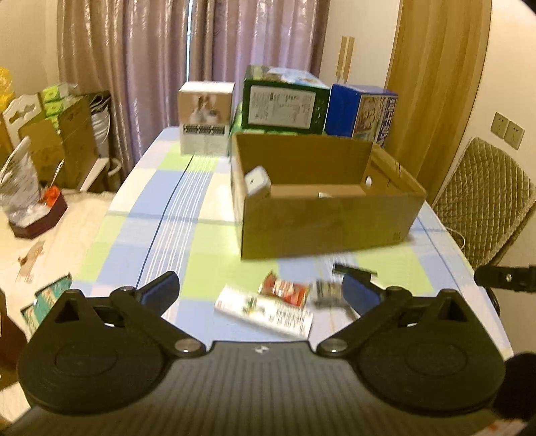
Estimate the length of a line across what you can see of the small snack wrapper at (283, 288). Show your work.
Real size ≈ 6.8 cm
Edge pixels: (263, 281), (306, 297)
Apparent size = √((306 - 263)² + (297 - 281)²) = 46 px
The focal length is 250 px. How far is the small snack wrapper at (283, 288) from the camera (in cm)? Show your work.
Depth = focal length · real size / apparent size = 250 · 6.8 / 46 = 37.0 cm
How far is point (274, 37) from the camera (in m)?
1.257
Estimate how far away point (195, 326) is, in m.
0.303
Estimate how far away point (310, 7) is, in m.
1.115
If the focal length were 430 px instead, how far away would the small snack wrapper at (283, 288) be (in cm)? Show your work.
Depth = focal length · real size / apparent size = 430 · 6.8 / 46 = 63.6 cm
